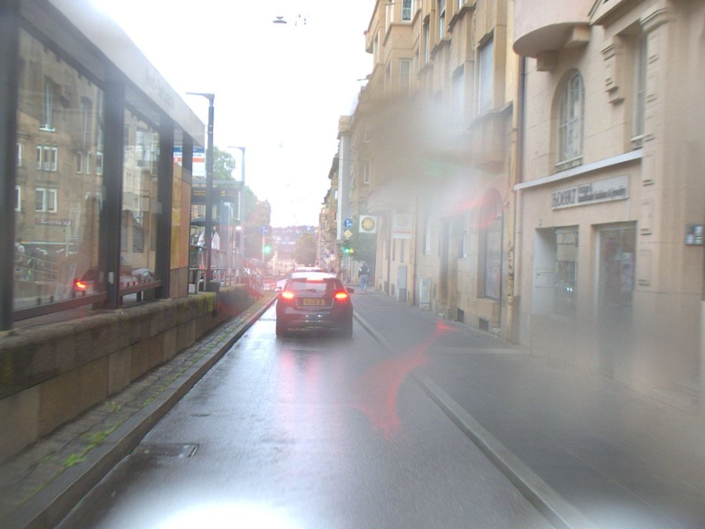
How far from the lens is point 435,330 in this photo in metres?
21.8

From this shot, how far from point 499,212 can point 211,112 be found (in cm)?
746

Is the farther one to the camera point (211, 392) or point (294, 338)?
point (294, 338)

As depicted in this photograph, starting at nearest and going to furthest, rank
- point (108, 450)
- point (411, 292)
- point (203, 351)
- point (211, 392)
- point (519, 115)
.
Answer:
point (108, 450) < point (211, 392) < point (203, 351) < point (519, 115) < point (411, 292)

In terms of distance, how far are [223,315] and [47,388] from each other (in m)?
14.5

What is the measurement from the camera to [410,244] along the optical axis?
39407mm

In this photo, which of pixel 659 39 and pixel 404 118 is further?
pixel 404 118

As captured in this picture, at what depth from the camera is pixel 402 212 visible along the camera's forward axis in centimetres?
4315

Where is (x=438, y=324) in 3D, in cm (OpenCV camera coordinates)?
(232, 155, 2443)

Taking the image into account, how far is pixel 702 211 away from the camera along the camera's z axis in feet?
35.6

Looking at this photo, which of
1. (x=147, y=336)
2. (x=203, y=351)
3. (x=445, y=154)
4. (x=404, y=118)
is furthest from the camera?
(x=404, y=118)

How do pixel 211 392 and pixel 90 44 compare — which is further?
pixel 211 392

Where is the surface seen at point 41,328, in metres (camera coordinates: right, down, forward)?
(-2.53, 0.50, 7.30)

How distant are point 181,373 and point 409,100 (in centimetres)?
2929

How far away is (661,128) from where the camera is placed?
11.1 metres

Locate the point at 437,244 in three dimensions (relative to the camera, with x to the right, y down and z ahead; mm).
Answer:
(2907, -671, 30984)

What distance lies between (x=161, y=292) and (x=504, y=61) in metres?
10.4

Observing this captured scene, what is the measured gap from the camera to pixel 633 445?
7.83 m

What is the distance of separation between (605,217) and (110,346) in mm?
7945

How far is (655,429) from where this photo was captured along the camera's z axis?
8724 mm

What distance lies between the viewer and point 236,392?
11258 millimetres

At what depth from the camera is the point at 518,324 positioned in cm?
1850

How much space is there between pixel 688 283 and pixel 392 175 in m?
29.2
